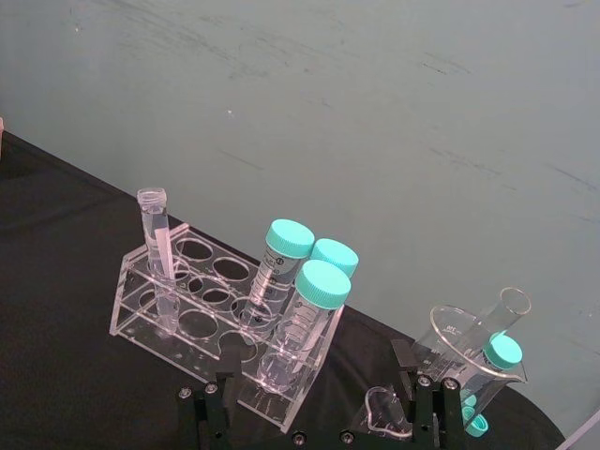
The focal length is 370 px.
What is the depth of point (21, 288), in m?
0.30
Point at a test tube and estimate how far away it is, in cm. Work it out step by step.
Position in the image: (151, 197)
Edges: (148, 262), (171, 258)
Size in the image = √((171 - 148)² + (262 - 258)²) = 23 px
Actual size ≈ 1.6 cm
Distance = focal length · actual size / size in the image = 370 · 1.6 / 23 = 25.7 cm
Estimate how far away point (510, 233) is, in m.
0.67
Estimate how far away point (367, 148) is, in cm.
69.9
